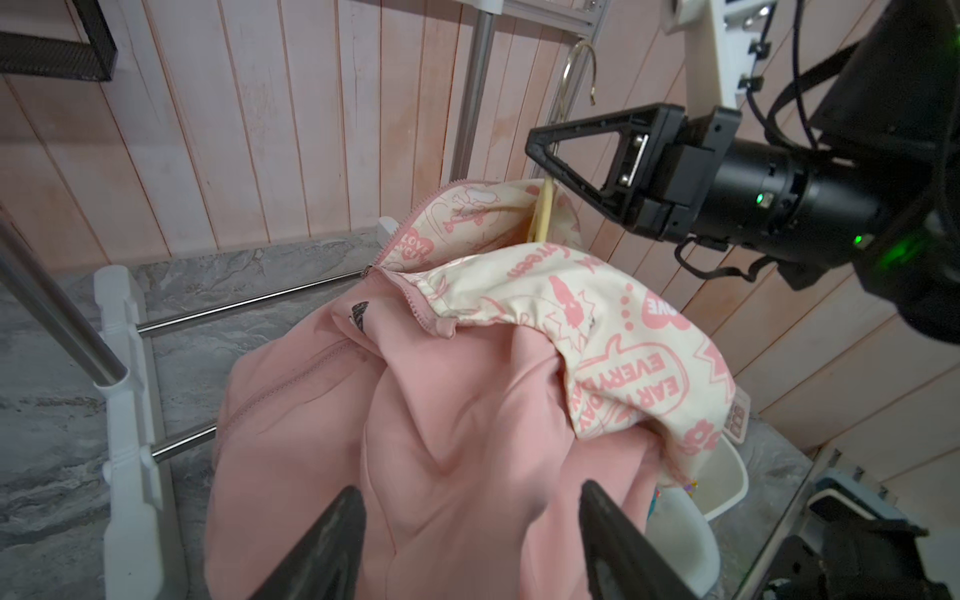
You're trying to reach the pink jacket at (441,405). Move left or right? left
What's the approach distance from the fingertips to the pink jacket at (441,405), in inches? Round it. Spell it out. three inches
